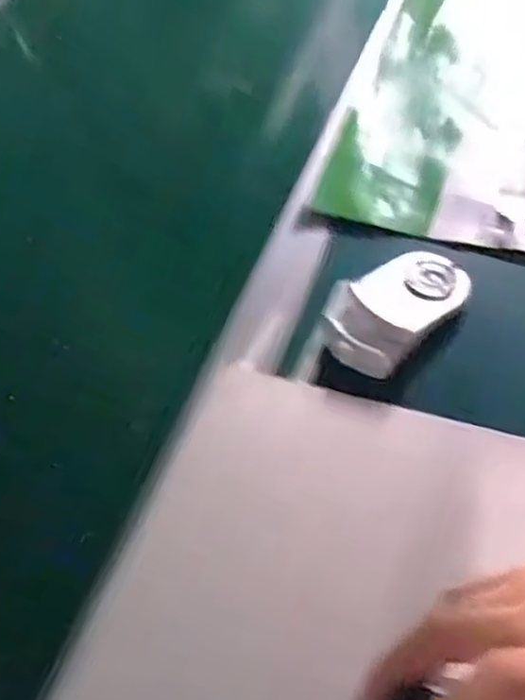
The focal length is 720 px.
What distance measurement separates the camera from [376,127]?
60.1 centimetres

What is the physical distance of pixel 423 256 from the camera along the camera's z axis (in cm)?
50.8

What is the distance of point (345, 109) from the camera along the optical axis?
62.1 cm

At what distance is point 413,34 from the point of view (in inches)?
26.74

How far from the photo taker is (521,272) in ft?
1.68

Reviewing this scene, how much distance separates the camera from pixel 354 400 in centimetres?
46.8

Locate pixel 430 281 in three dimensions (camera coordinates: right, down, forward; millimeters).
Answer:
(121, -48, 500)

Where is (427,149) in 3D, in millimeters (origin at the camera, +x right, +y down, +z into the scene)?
(141, -167, 595)

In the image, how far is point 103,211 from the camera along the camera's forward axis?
1024 millimetres

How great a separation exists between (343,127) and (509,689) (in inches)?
18.56

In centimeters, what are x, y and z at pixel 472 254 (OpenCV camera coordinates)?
(15.9, -7.1, 52.4)

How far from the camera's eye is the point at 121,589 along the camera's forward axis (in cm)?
58.6

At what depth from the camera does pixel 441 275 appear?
0.50 metres
